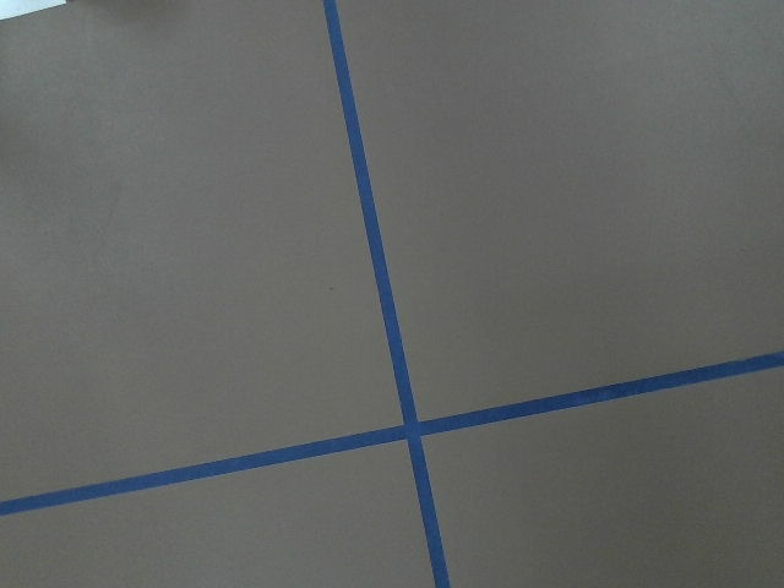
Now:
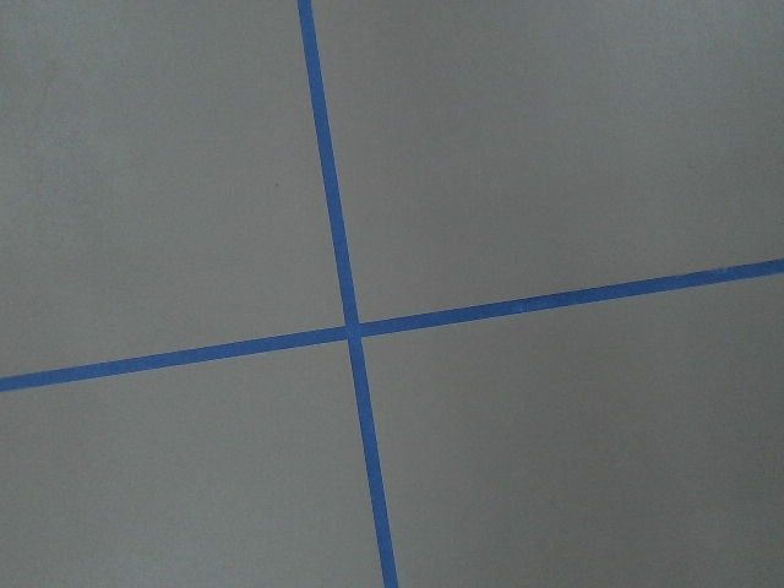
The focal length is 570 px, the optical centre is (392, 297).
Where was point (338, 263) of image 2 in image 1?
[394, 363]
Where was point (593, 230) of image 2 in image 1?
[647, 319]
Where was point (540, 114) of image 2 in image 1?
[585, 207]
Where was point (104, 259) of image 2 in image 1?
[168, 368]
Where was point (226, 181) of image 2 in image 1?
[282, 288]
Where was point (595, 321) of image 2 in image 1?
[657, 411]
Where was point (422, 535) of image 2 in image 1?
out of view
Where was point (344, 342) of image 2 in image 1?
[404, 441]
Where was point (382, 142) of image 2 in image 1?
[431, 243]
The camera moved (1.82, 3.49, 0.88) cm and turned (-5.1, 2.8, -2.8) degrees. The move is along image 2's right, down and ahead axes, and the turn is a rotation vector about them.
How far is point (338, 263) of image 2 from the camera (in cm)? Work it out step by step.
Same point in image 1: (394, 363)
Lens distortion: small
Without the rotation = (394, 363) rotated by (5.1, -2.8, 2.8) degrees = (364, 311)
Disparity in y = 311 - 263 = 48 px
Pixels from centre = 311 - 297 = 14 px
Depth = (focal length · move down - pixels from centre · move ahead) / disparity = (570 · 3.49 - 14 · 0.88) / 48 = (1989.3 - 12.32) / 48 = 1976.98 / 48 = 41.2 cm
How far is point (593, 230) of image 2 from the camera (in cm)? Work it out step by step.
Same point in image 1: (647, 319)
Lens distortion: small
Without the rotation = (647, 319) rotated by (5.1, -2.8, 2.8) degrees = (614, 280)
Disparity in y = 280 - 230 = 50 px
Pixels from centre = 280 - 297 = -17 px
Depth = (focal length · move down - pixels from centre · move ahead) / disparity = (570 · 3.49 - (-17) · 0.88) / 50 = (1989.3 - (-14.96)) / 50 = 2004.26 / 50 = 40.1 cm
